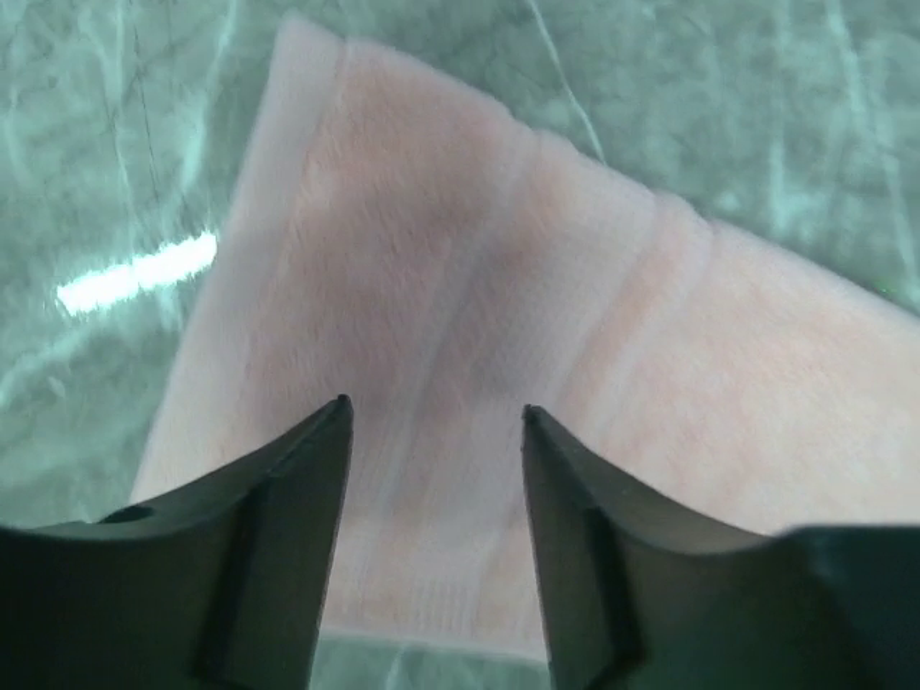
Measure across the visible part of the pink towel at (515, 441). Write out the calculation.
Actual size ~ 17.9 cm
Edge pixels: (417, 639), (643, 187)
Size in the image = sqrt((643 - 417)**2 + (639 - 187)**2) = 505 px
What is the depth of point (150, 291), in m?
0.157
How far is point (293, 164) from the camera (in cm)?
15.7
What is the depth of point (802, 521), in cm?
23.8
